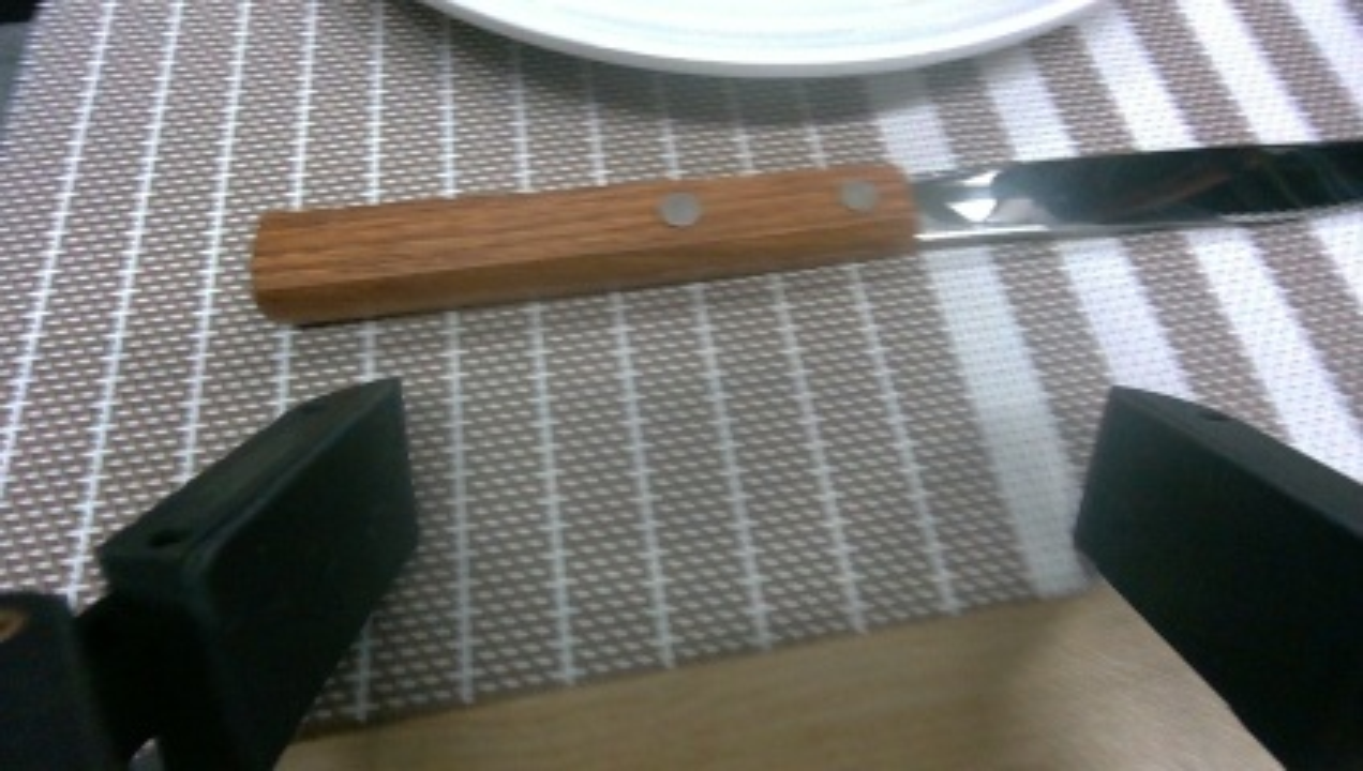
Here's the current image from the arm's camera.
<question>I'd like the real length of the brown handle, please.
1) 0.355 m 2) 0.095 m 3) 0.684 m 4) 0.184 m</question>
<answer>2)</answer>
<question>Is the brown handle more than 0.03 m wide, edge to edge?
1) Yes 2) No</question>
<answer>2)</answer>
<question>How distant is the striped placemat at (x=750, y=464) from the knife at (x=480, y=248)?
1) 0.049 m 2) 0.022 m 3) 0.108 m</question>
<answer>1)</answer>
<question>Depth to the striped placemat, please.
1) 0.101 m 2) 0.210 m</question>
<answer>1)</answer>
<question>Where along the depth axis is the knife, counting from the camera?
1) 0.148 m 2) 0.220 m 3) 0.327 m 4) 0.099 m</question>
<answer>4)</answer>
